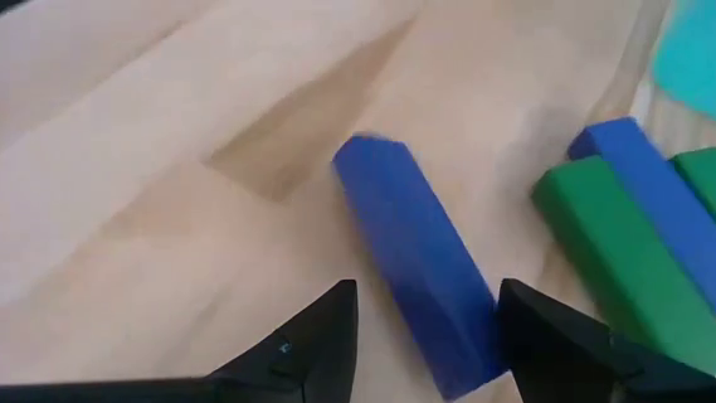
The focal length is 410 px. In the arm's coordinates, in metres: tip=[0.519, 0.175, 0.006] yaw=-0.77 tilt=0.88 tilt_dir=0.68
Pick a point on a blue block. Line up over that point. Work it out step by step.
Blue block: pixel (418, 283)
Spot straight below the gripper: (439, 296)
Offset right in the image ~ -0.008 m
Offset up in the image ~ 0.001 m
Image right, in the arm's axes = (cos(yaw), sin(yaw)) = (cos(-0.77), sin(-0.77)) = (0.718, -0.696)
Image up, in the arm's axes = (-sin(yaw), cos(yaw)) = (0.696, 0.718)
Move = offset right * image right + offset up * image up = -0.008 * (0.718, -0.696) + 0.001 * (0.696, 0.718) = (-0.005, 0.006) m
New position = tip + move = (0.519, 0.175) + (-0.005, 0.006) = (0.514, 0.181) m
Distance to move = sqrt((-0.005)**2 + 0.006**2) = 0.008 m
Lined up before moving (within 0.02 m)? 0.008 < 0.02, so yes
